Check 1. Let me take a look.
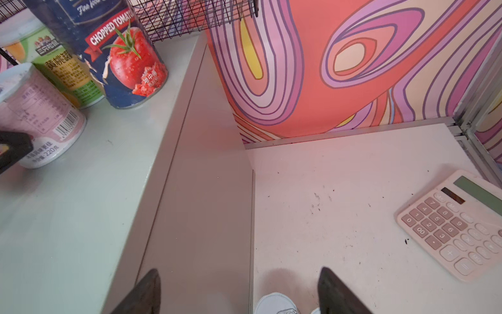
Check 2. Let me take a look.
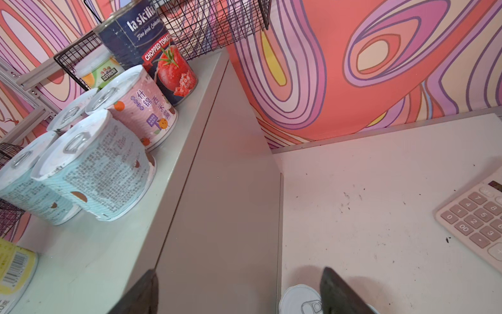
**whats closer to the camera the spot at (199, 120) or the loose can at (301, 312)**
The nearer one is the spot at (199, 120).

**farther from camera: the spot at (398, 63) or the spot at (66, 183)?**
The spot at (398, 63) is more distant.

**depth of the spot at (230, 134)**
It's about 320 mm away.

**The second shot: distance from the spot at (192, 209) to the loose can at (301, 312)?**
About 258 mm apart.

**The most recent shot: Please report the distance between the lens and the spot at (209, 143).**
Approximately 259 mm.

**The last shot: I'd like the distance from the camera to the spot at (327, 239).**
It's 450 mm away.

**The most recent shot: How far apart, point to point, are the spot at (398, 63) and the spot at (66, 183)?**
Approximately 593 mm.

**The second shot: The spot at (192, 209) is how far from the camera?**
It's 209 mm away.

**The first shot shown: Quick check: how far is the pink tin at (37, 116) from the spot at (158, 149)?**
That's roughly 121 mm.

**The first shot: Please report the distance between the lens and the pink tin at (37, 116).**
Around 179 mm.

